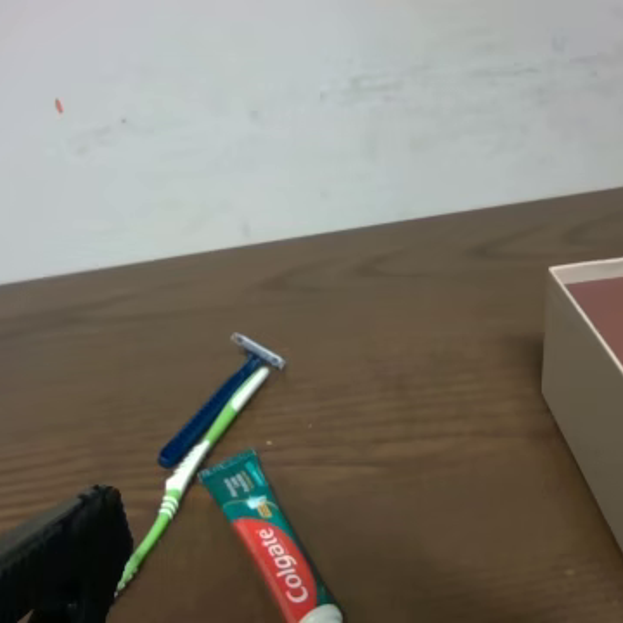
Prompt: teleop check: sideways distance from claw to the toothpaste tube?
Response: Left: 8.1 cm

Prompt: Hey, is the green toothbrush within 14 cm of your fingertips right now? Write 1 for yes and 0 for no.
Response: 0

Prompt: Given the gripper's current pointing direction, how far ahead of the fingertips is the toothpaste tube?
Response: Approx. 16.9 cm

